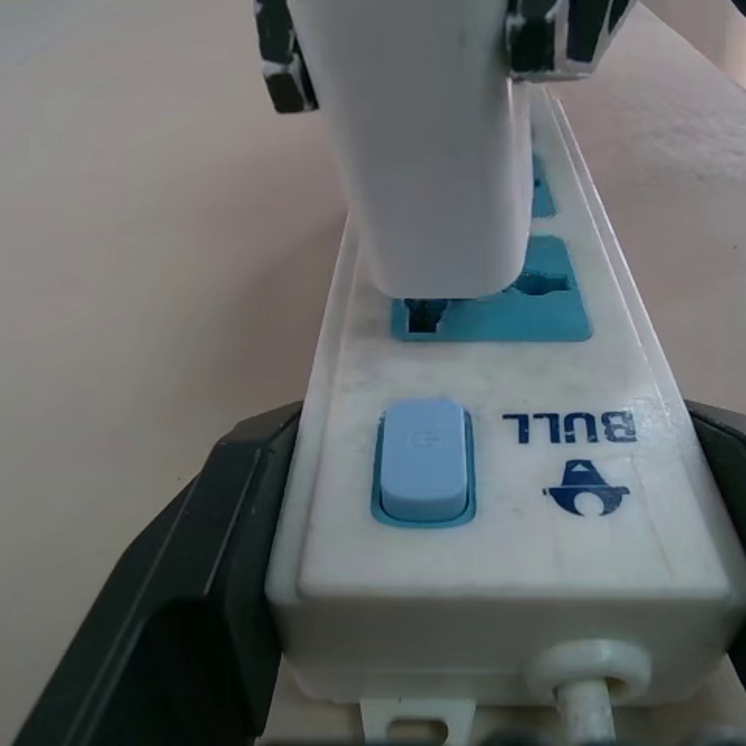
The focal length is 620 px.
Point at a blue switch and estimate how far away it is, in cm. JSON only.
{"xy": [425, 446], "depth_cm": 8.2}
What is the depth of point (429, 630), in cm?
7.4
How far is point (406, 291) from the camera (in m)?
0.093
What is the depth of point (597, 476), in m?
0.081
